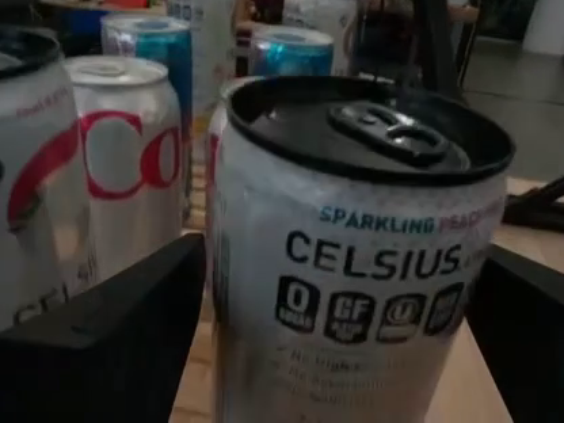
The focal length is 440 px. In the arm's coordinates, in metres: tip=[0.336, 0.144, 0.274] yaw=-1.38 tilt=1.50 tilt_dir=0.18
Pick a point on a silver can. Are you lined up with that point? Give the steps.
Silver can: at (125, 92)
Where the gripper would land, going straight down: (341, 260)
Error right in the picture ≈ -0.086 m
Error up in the picture ≈ 0.093 m
Picture right, in the arm's axes = (cos(yaw), sin(yaw)) = (cos(-1.38), sin(-1.38)) = (0.190, -0.982)
Picture up, in the arm's axes = (-sin(yaw), cos(yaw)) = (0.982, 0.190)
Move = error right × picture right + error up × picture up = -0.086 × (0.190, -0.982) + 0.093 × (0.982, 0.190) = (0.075, 0.102) m
Goal = tip + move = (0.336, 0.144) + (0.075, 0.102) = (0.411, 0.246) m
Length of the move = √(0.075² + 0.102²) = 0.127 m
Lined up (within 0.02 m)? 0.127 ≥ 0.02, so no
